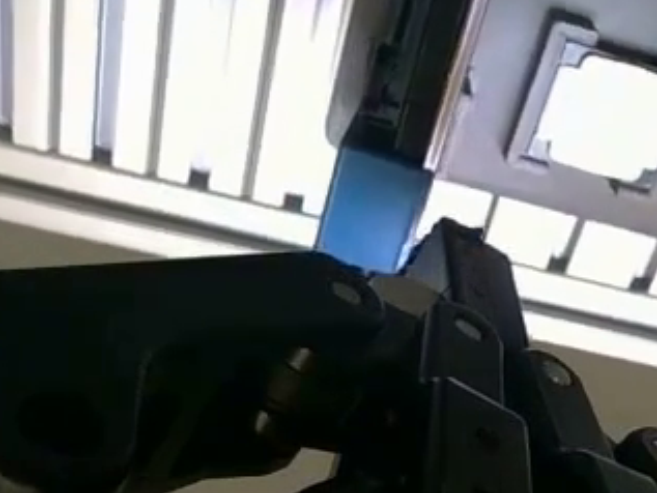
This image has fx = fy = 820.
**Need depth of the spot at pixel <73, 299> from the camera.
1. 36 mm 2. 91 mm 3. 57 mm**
2

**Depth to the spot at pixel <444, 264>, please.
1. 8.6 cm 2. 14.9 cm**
2

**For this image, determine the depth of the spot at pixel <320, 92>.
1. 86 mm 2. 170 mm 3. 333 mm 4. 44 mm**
3

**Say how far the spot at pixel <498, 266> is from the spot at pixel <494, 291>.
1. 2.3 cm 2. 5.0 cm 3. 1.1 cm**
3

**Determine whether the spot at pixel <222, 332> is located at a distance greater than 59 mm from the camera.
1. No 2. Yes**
2

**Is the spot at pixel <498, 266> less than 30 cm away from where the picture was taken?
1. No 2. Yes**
2

